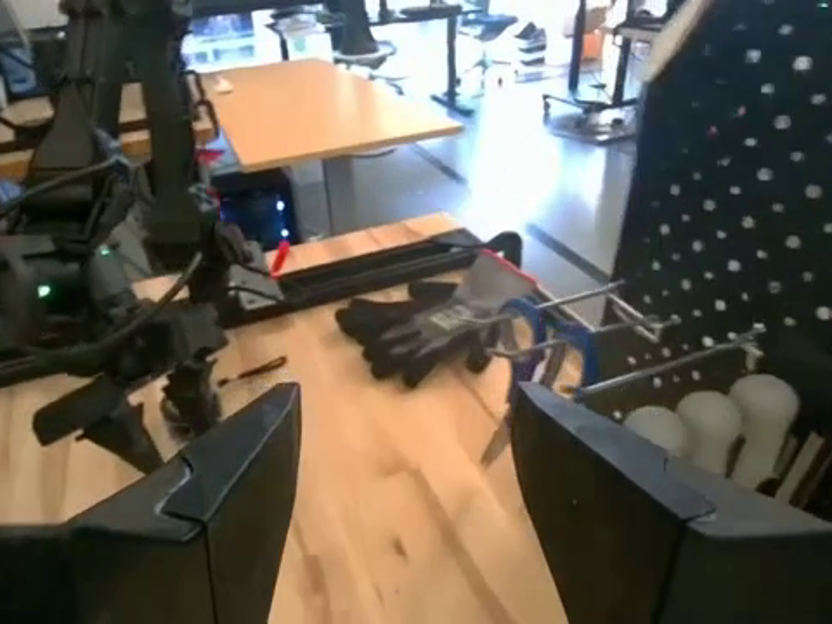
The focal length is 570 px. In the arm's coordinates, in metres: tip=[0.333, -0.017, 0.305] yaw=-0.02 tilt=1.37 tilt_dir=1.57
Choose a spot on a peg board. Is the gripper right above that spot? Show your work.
Peg board: at (775, 226)
Going straight down, the gripper lands: below the picture
Gap right in the picture: about 0.185 m
Gap up in the picture: about 0.174 m
Picture right, in the arm's axes = (cos(yaw), sin(yaw)) = (cos(-0.02), sin(-0.02)) = (1.000, -0.020)
Picture up, in the arm's axes = (-sin(yaw), cos(yaw)) = (0.020, 1.000)
Move = gap right * picture right + gap up * picture up = 0.185 * (1.000, -0.020) + 0.174 * (0.020, 1.000) = (0.188, 0.170) m
Target = tip + move = (0.333, -0.017) + (0.188, 0.170) = (0.521, 0.153) m
Length of the move = sqrt(0.188^2 + 0.170^2) = 0.253 m
Lined up (within 0.02 m)? 0.253 >= 0.02, so no
